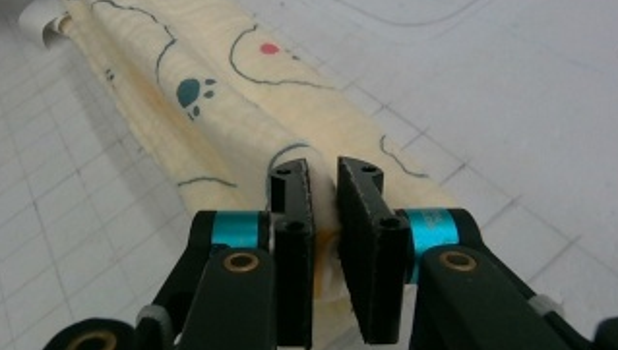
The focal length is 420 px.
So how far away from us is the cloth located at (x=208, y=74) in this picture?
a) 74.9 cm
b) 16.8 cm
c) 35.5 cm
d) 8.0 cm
b
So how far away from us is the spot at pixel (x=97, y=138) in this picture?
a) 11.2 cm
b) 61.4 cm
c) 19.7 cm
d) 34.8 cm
c
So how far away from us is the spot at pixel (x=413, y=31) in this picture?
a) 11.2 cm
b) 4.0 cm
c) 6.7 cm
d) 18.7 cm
d
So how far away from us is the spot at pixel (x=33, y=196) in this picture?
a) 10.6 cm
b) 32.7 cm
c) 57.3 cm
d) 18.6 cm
d
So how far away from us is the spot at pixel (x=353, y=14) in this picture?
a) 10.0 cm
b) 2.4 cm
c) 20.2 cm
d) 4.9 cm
c
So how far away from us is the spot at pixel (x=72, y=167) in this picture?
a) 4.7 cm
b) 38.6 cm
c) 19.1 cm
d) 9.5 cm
c
